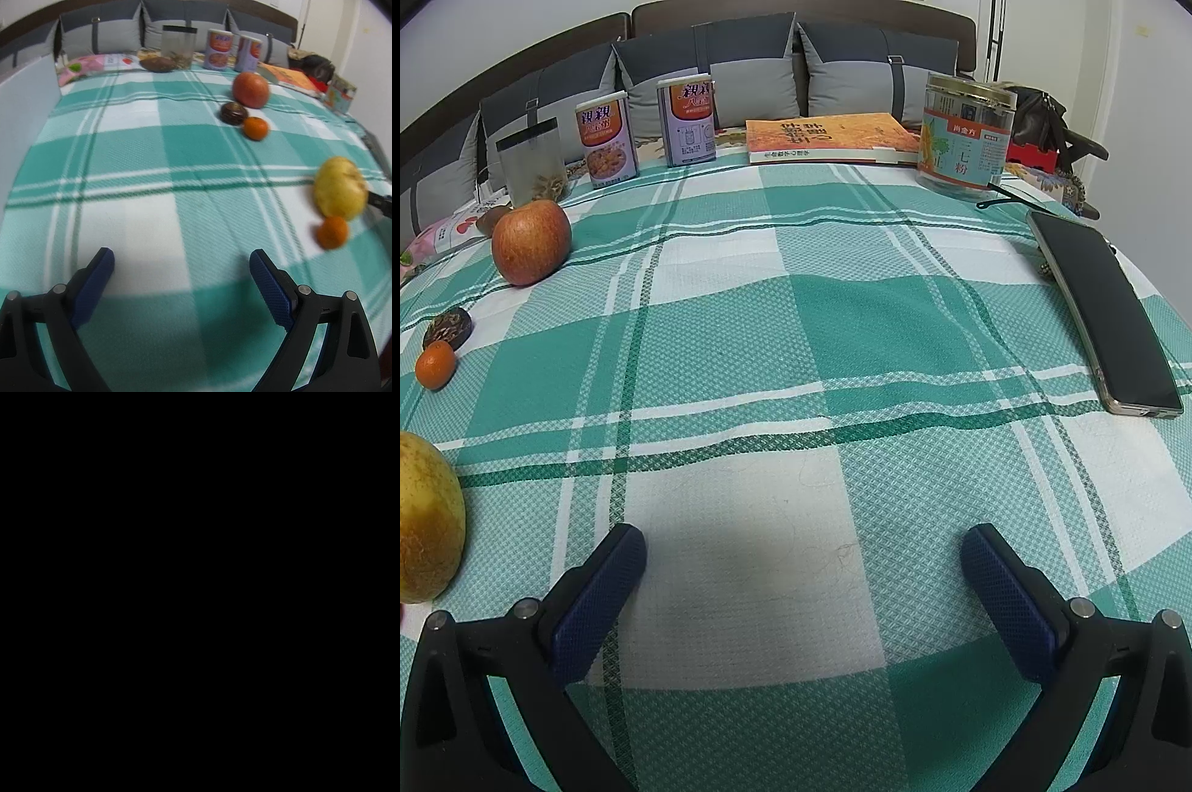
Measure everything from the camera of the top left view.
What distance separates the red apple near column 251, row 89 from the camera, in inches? The z-distance from the camera to the red apple near column 251, row 89 is 9.9 in.
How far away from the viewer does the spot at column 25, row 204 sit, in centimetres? In this image, the depth of the spot at column 25, row 204 is roughly 11.9 cm.
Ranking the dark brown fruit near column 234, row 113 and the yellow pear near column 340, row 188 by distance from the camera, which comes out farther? Between the dark brown fruit near column 234, row 113 and the yellow pear near column 340, row 188, the one lying at greater depth is the dark brown fruit.
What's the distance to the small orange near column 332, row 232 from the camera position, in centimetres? Relative to the camera, the small orange near column 332, row 232 sits at a depth of 12.4 cm.
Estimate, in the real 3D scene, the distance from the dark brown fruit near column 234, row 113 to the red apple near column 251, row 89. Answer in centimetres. The estimated distance from the red apple near column 251, row 89 to the dark brown fruit near column 234, row 113 is 8.1 cm.
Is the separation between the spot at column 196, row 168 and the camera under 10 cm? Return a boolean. False
